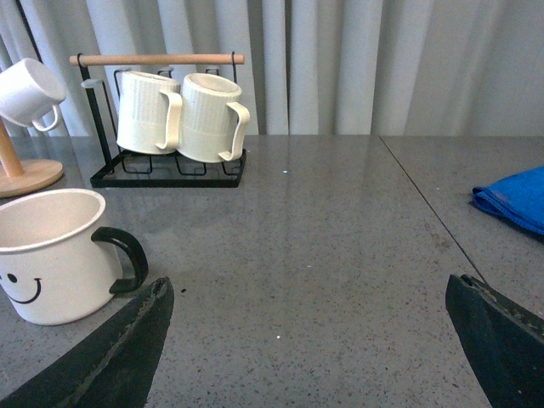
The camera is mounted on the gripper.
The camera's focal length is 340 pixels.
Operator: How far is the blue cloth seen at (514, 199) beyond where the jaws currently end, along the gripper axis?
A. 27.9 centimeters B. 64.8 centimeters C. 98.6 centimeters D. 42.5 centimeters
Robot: A. 27.9 centimeters
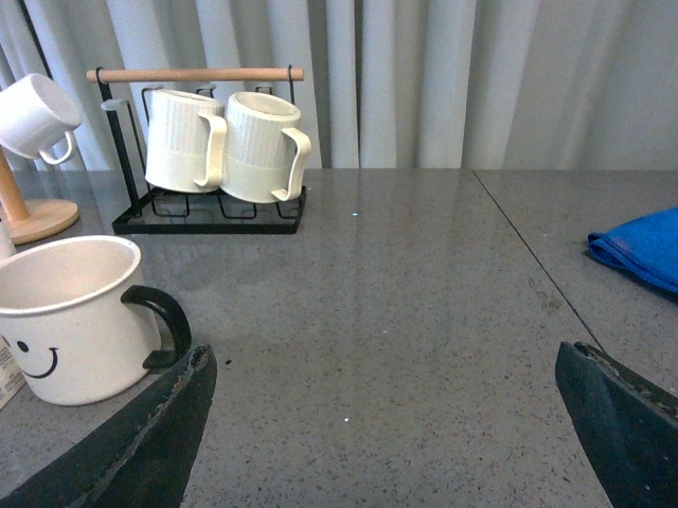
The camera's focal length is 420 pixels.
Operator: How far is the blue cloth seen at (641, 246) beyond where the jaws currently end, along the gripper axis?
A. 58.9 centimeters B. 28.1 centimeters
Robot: B. 28.1 centimeters
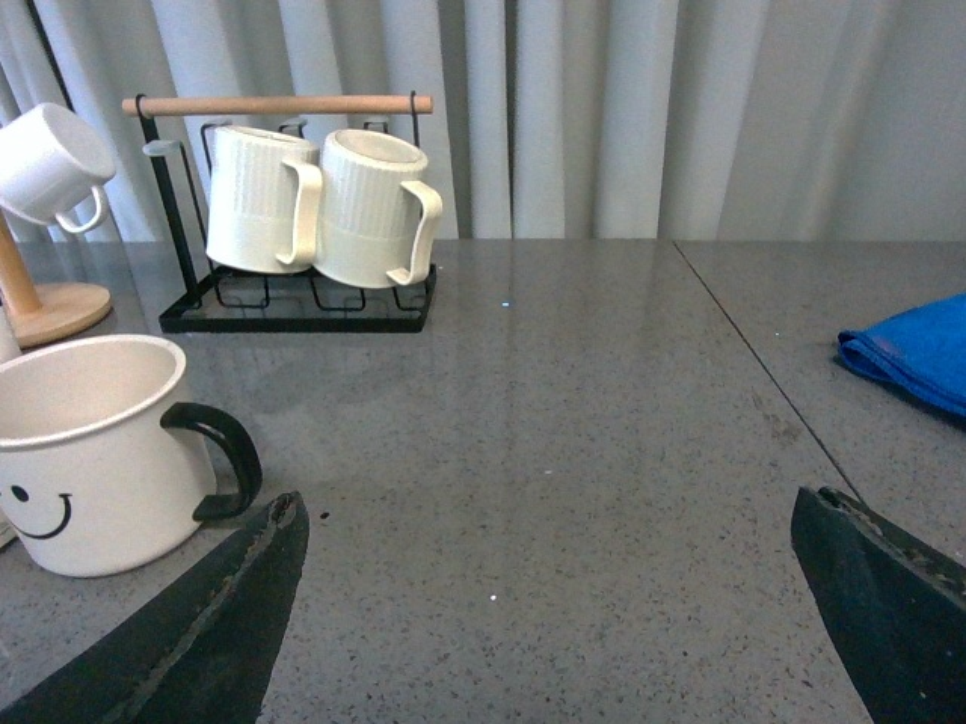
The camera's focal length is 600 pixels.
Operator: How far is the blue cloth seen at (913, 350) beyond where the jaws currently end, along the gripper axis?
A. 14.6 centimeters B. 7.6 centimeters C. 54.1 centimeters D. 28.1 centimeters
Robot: D. 28.1 centimeters
